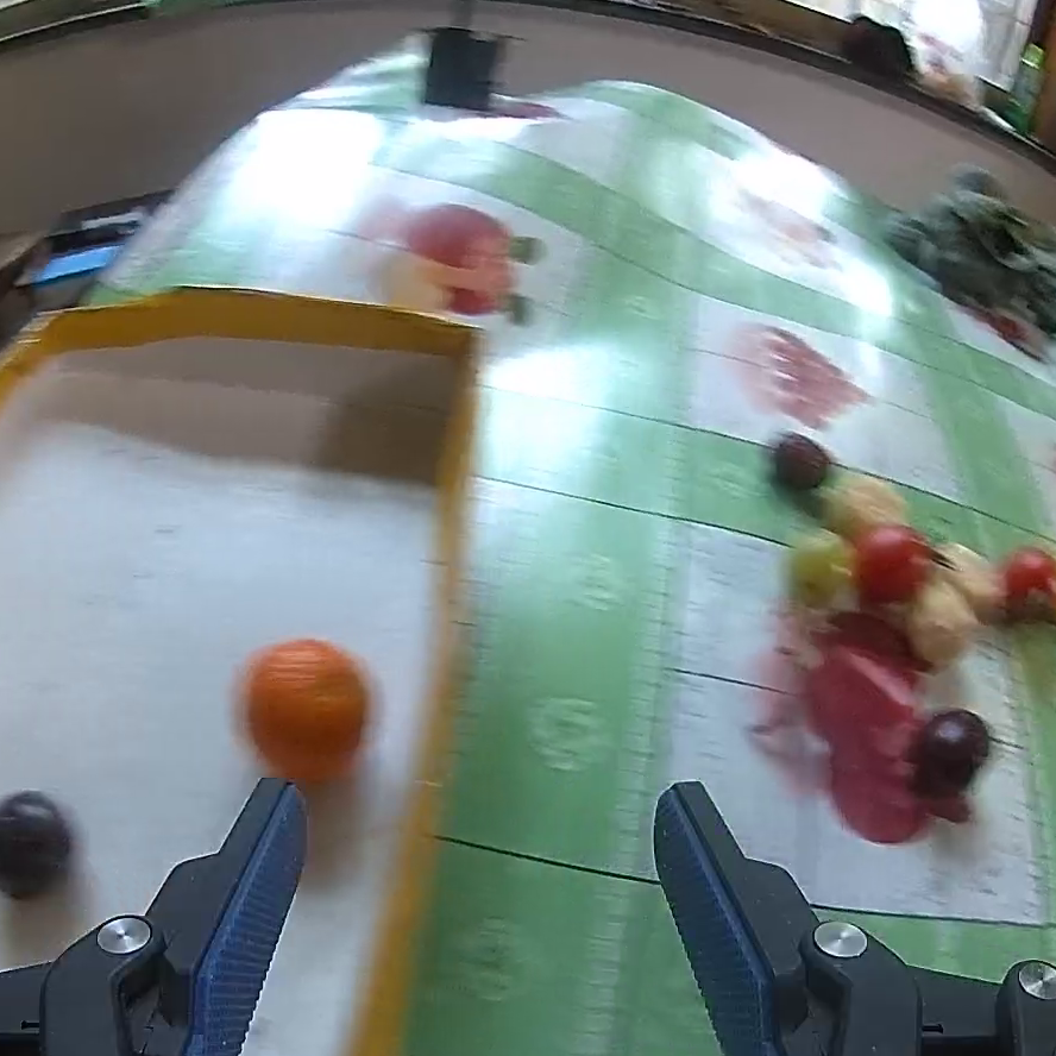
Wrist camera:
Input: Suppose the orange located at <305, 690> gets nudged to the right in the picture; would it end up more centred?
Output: yes
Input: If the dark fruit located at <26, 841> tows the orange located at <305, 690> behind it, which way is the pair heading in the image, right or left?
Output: left
